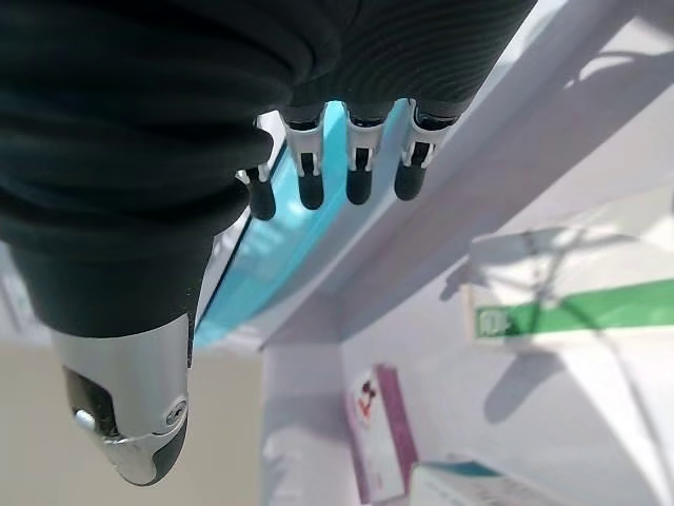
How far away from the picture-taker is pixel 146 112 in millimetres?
40

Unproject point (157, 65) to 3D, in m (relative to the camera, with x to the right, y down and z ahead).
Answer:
(-0.020, -0.022, 0.037)

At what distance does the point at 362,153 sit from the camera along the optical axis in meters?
0.119

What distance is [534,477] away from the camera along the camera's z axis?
0.209m

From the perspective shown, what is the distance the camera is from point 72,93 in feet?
0.118

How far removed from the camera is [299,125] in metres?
0.105

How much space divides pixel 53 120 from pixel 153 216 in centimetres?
1.6

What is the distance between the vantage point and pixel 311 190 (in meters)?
0.133

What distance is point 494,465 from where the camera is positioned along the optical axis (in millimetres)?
232

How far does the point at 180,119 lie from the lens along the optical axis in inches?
1.70

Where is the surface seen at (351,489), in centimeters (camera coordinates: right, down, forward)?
(2.0, 24.7, 34.2)

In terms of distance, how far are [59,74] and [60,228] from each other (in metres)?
0.019

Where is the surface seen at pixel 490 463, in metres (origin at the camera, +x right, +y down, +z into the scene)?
(0.115, 0.151, 0.236)

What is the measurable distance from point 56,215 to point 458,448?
30.2cm

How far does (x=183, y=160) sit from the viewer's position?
0.045 meters

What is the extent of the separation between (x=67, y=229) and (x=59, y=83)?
0.018m
